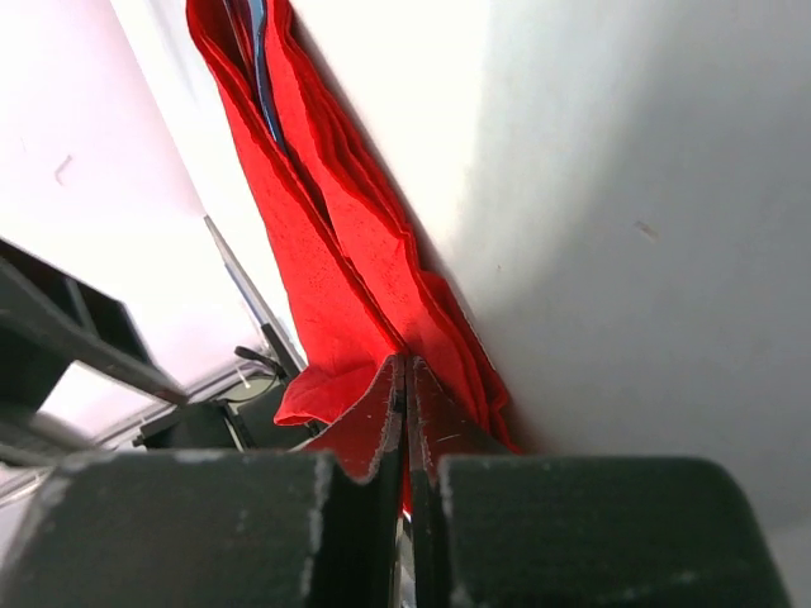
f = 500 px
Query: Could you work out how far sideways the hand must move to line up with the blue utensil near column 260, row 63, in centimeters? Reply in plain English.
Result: Compared with the fingertips, the blue utensil near column 260, row 63 sits off to the side by 4.1 cm left.
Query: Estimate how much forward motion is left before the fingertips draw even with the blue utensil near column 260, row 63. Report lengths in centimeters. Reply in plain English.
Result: The remaining forward travel before the fingers are even with the blue utensil near column 260, row 63 is 5.9 cm.
